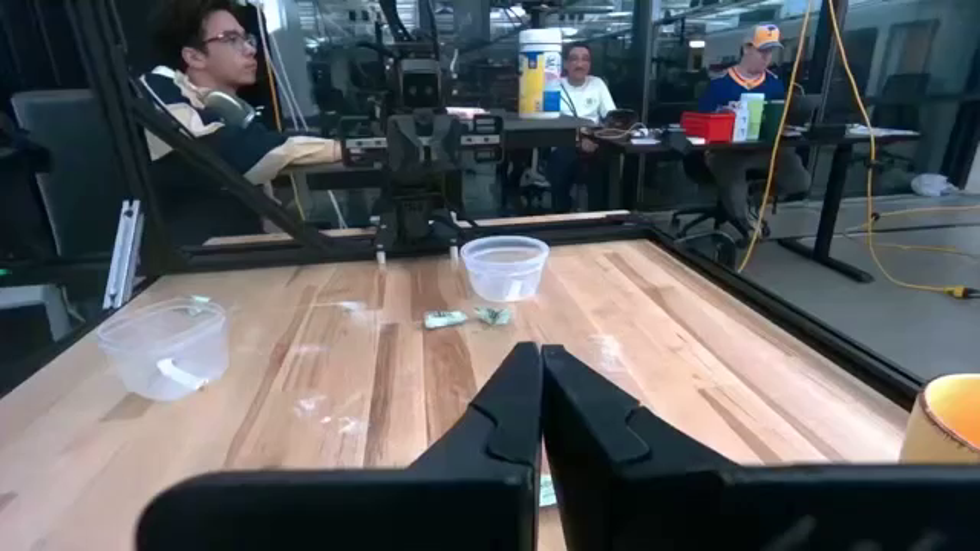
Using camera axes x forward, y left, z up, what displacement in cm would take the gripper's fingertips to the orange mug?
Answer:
[10.4, -17.6, -5.1]
